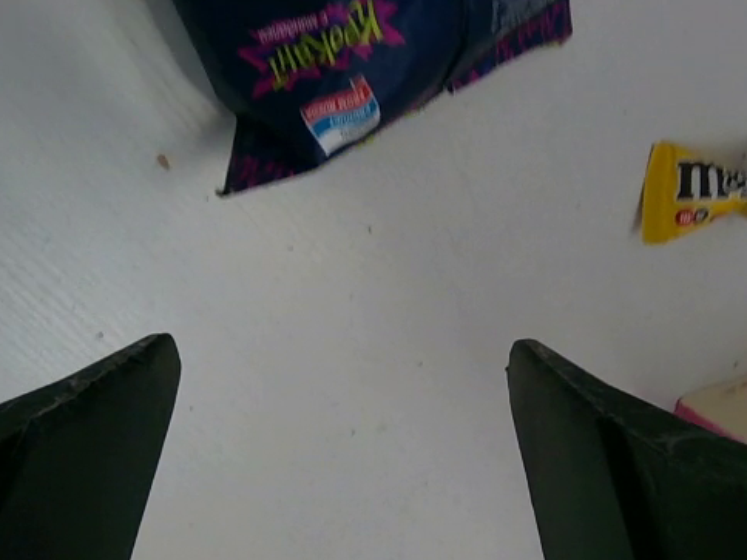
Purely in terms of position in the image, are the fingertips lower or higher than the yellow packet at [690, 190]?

lower

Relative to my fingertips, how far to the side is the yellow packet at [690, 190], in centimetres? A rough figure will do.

right 22

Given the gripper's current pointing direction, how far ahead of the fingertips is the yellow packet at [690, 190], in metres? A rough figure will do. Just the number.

0.21

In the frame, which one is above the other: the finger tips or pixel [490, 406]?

the finger tips

